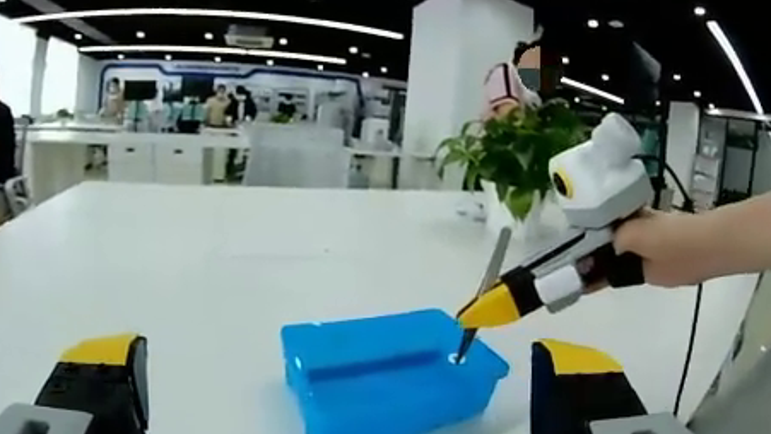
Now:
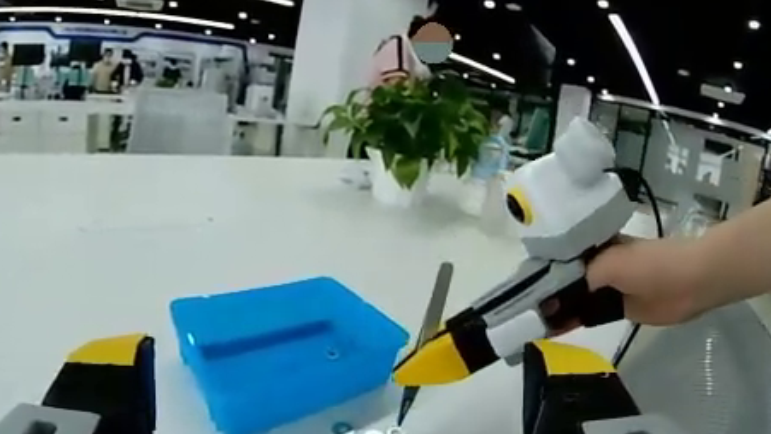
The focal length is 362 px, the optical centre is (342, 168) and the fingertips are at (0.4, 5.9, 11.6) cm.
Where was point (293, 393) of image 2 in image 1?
[391, 417]
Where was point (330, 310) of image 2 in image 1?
[437, 340]
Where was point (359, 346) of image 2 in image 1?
[461, 375]
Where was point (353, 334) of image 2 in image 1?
[456, 364]
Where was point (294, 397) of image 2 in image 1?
[392, 420]
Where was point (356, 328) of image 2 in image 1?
[460, 359]
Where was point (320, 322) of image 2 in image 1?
[427, 351]
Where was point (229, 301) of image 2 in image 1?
[339, 329]
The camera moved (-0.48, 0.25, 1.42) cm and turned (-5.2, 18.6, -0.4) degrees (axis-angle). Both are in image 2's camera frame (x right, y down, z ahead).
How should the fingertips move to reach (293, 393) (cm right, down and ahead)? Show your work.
Match in image 1: (391, 417)
Lens distortion: too large to triangulate
Depth ≈ 20.8 cm
Right of the camera ≈ -3.3 cm
Down from the camera ≈ 15.2 cm
From the fingertips = (right, down, depth) - fingertips = (-3.3, 15.2, 20.8) - (0.4, 5.9, 11.6) = (-3.7, 9.3, 9.2) cm
Between the fingers? no
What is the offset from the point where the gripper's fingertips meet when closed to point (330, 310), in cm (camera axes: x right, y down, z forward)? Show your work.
Match in image 1: (437, 340)
Lens distortion: too large to triangulate
Depth ≈ 35.0 cm
Right of the camera ≈ -1.2 cm
Down from the camera ≈ 14.5 cm
From the fingertips = (right, down, depth) - fingertips = (-1.2, 14.5, 35.0) - (0.4, 5.9, 11.6) = (-1.6, 8.6, 23.4) cm
Between the fingers? no
